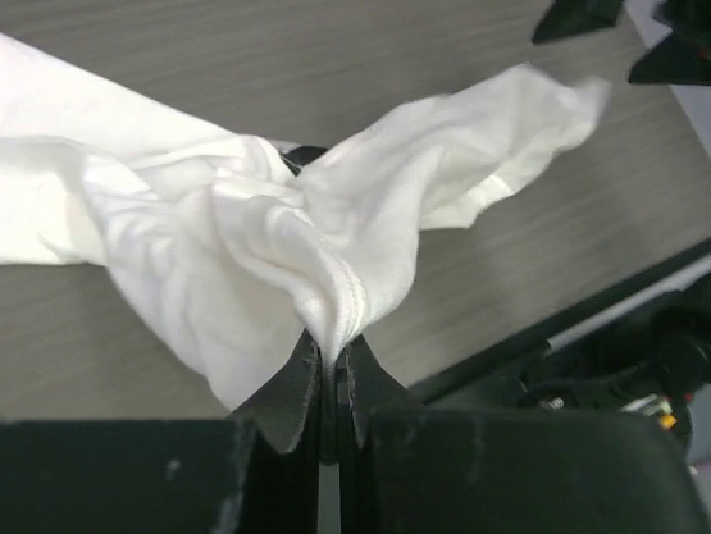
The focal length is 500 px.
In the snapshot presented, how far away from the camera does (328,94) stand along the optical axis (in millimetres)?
452

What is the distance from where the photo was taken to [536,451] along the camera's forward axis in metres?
0.03

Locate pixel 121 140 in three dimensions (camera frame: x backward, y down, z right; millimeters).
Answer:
(-375, -95, -176)

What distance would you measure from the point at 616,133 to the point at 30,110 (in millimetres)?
542

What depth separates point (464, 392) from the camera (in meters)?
0.41

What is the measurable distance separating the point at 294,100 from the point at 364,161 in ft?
0.36

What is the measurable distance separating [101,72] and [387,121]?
0.23m

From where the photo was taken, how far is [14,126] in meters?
0.36

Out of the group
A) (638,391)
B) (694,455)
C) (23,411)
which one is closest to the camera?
(23,411)

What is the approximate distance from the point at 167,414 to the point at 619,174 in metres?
0.48

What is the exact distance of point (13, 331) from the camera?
33.4 cm

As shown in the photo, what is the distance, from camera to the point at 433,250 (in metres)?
0.44

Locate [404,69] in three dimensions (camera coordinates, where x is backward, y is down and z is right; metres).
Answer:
(-0.482, -0.187, 0.046)

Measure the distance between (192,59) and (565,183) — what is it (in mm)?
364

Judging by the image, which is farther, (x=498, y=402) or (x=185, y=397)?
(x=498, y=402)

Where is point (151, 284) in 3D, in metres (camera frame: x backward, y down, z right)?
(-0.300, 0.011, -0.123)

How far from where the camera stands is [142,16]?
1.391ft

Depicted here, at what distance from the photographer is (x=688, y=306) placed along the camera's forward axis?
0.35m

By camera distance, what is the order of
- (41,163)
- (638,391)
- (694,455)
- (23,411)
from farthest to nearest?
(694,455), (638,391), (41,163), (23,411)

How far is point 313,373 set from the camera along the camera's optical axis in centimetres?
10.6

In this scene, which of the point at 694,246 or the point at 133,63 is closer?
the point at 133,63

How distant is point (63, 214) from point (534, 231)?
1.288ft
